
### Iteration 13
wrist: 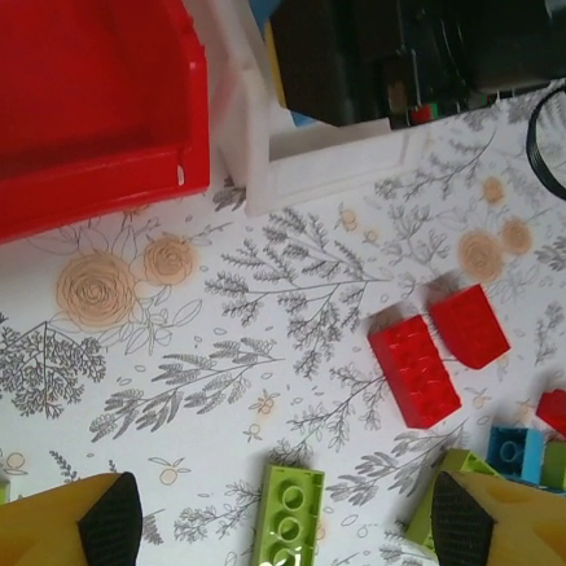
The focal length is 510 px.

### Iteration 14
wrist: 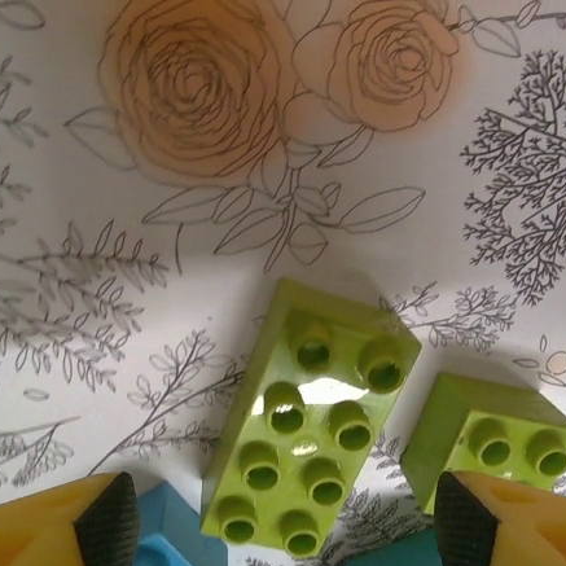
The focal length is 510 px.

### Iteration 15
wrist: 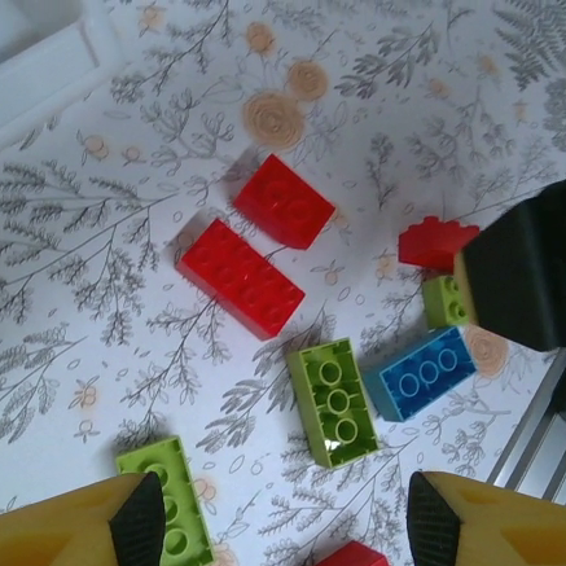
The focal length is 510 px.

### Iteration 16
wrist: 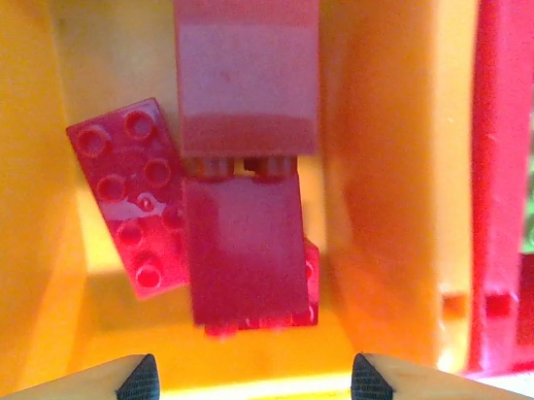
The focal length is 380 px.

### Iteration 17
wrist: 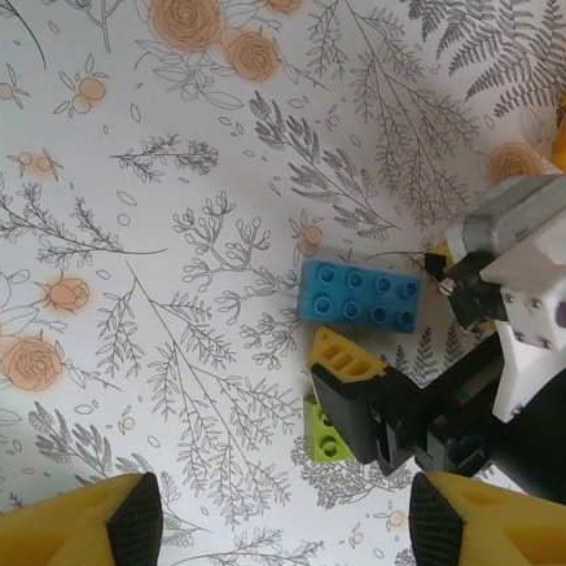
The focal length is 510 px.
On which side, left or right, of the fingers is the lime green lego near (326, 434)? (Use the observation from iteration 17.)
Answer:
right
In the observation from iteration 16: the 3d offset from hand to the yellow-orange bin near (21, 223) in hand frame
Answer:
left by 65 mm; up by 29 mm; forward by 26 mm
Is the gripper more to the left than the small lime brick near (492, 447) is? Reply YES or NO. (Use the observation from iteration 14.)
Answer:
YES
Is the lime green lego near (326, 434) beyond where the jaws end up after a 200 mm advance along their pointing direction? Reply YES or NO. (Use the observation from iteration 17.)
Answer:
NO
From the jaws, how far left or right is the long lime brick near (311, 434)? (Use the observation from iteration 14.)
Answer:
right by 6 mm
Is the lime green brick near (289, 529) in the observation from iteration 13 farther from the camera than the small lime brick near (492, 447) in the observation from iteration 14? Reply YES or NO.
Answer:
YES
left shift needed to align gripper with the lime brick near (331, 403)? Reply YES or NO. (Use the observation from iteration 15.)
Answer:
NO
